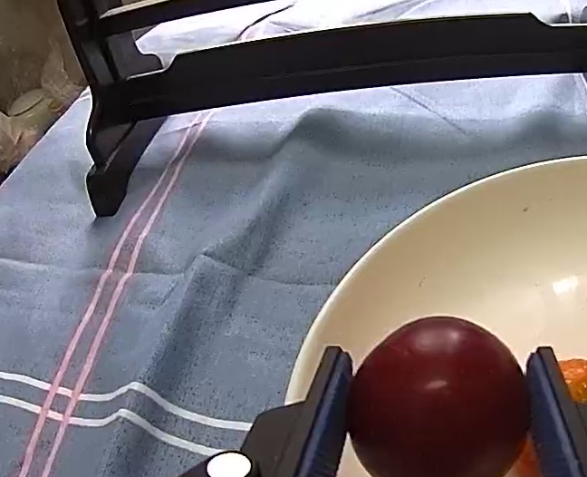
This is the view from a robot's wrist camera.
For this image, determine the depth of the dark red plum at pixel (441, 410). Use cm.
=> 9.9
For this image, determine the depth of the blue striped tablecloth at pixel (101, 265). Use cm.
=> 31.3
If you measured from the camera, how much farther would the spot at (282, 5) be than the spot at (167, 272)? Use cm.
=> 23.8
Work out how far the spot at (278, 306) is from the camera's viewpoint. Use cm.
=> 26.0
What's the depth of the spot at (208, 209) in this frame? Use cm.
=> 32.3
